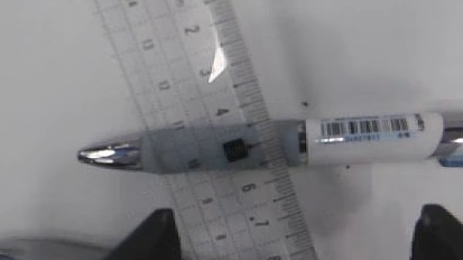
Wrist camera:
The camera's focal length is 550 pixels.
Q: how far is the ruler at x=209, y=118 away from the gripper tips
a: 3.2 cm b: 6.7 cm
A: a: 3.2 cm
